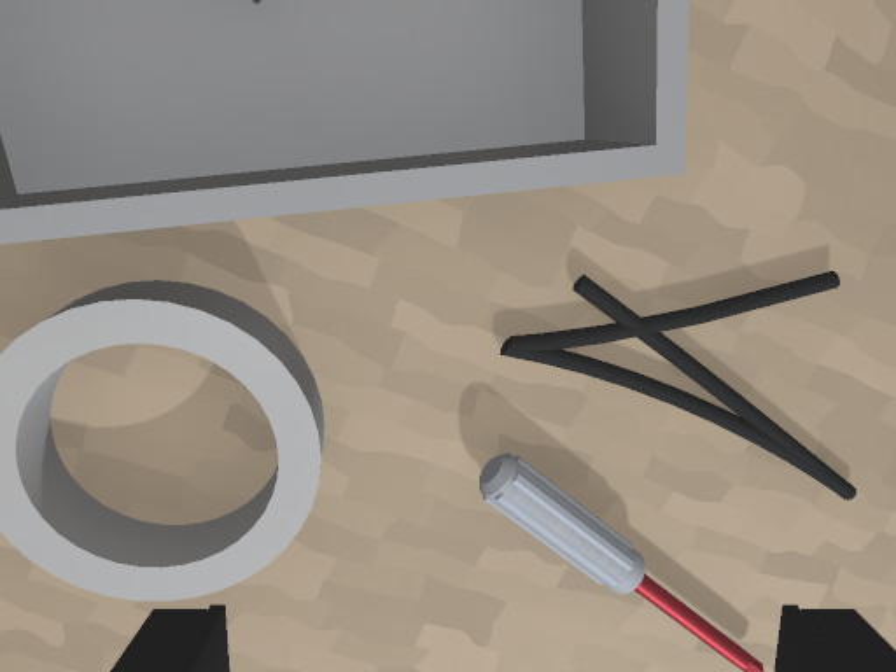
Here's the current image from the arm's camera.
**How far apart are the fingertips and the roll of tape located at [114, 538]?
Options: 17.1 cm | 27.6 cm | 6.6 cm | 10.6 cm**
17.1 cm

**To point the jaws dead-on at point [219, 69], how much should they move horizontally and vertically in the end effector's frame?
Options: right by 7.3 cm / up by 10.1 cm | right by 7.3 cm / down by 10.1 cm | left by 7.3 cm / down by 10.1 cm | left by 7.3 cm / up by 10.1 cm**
left by 7.3 cm / up by 10.1 cm

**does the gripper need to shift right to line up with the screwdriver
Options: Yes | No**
Yes

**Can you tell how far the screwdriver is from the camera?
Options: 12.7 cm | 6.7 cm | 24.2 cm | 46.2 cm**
24.2 cm

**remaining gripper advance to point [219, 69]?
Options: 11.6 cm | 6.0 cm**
11.6 cm

